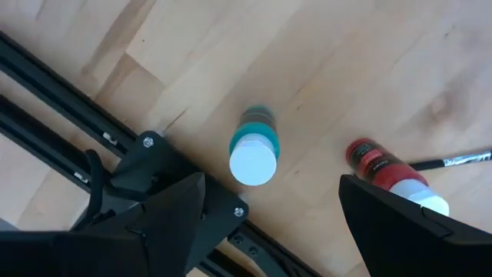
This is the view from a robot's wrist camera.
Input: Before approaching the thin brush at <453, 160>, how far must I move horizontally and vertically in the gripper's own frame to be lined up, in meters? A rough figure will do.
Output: 0.19m to the right and 0.04m down
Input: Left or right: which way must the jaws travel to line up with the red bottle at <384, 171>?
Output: right
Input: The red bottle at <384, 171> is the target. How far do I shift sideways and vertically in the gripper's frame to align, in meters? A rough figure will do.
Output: 0.09m to the right and 0.03m down
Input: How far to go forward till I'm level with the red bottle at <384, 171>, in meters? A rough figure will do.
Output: 0.06m
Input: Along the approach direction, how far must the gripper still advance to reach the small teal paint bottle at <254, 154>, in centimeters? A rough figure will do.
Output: 3cm
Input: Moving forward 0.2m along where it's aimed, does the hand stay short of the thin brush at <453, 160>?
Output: nope
